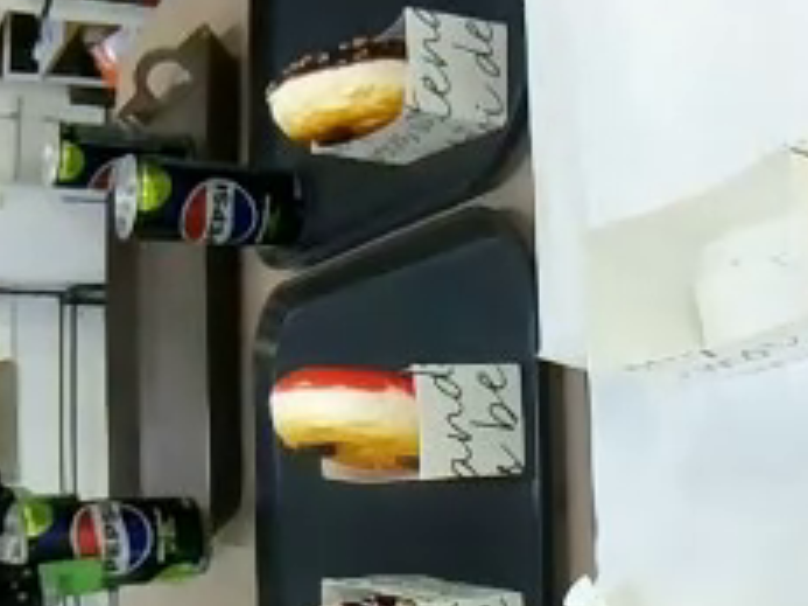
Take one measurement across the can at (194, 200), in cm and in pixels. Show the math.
Physical size ≈ 11.8 cm
Edge pixels: (109, 195), (297, 208)
Size in pixels = √((297 − 109)² + (208 − 195)²) = 188 px
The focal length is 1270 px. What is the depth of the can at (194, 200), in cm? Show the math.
Distance from the camera = focal length × physical size ÷ size in pixels = 1270 × 11.8 ÷ 188 = 79.7 cm
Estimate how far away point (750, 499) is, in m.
0.429
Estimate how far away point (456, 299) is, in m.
0.627
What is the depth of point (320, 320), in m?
0.768
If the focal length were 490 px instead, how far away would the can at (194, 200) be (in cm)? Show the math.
Distance from the camera = focal length × physical size ÷ size in pixels = 490 × 11.8 ÷ 188 = 30.8 cm
